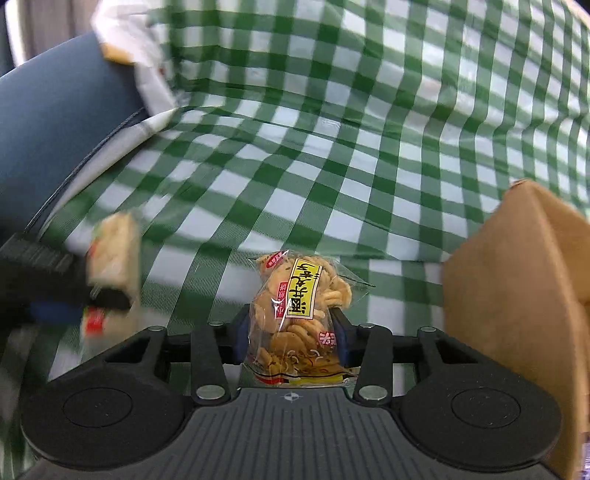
Which is closer: the surface at (72, 246), the surface at (178, 386)? -> surface at (178, 386)
In this picture, how far from the camera is the open cardboard box at (523, 276) (centimetres)? Roughly is fine. Just the number. -> 13
What distance separates the open cardboard box at (523, 276) from the surface at (178, 386) (centimetres)? Roughly is fine. Just the number. -> 23
What distance separates the surface at (252, 260) from the camera (centimetres)? Roughly is fine. Just the number. -> 23
